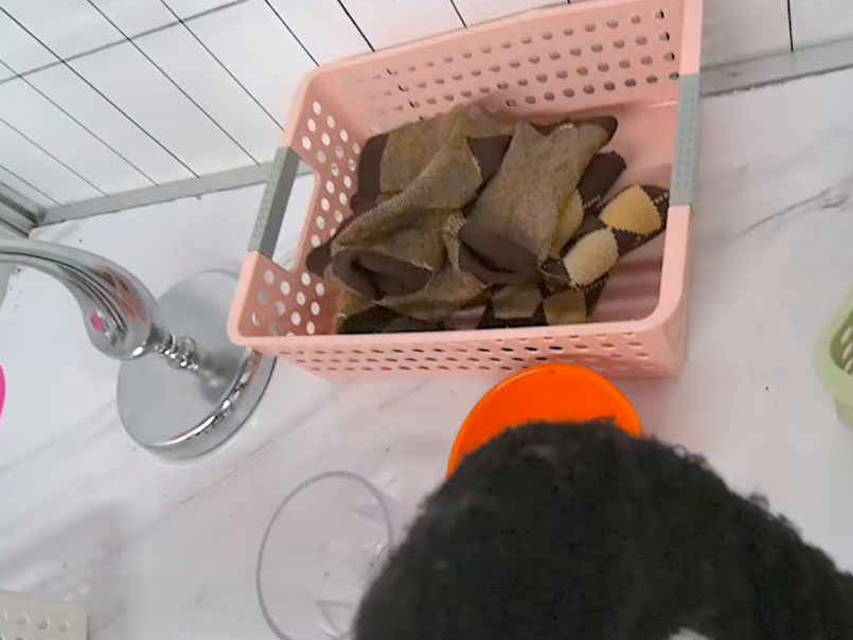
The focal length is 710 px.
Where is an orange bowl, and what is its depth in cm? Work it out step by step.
Pixel: (547, 395)
Edges: (461, 427), (621, 393)
Size in pixels = √((621 - 461)² + (427 - 393)²) = 164 px
Actual size ≈ 9.0 cm
Distance from the camera = focal length × actual size / size in pixels = 710 × 9.0 / 164 = 39.0 cm
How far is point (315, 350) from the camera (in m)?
0.45
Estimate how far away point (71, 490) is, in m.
0.59
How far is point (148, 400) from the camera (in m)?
0.56
